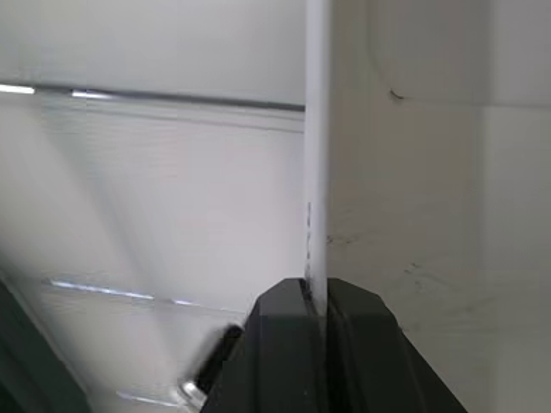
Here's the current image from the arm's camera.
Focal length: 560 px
**Work out how far pixel 361,412 is from the camera's viewpoint. Report lengths in cm. Digits only.**
6.4

**Pixel 380,307 closer than 6.2 cm to the lens? Write 1 for yes and 0 for no.**
0

**If I drew a straight line from pixel 325,326 to pixel 361,412, how long would it be? Report lengths in cm. Digits only.**
1.6

**How far away from the viewer does pixel 407,355 sit? Report lengths in cm. Digits only.**
7.1

**I'm wondering how far pixel 380,307 is from pixel 407,355. Report lengths in cm. Digits only.**
1.0

**What depth would a depth sensor at the camera report for pixel 325,326? Report lengths in cm. Digits only.**
7.8

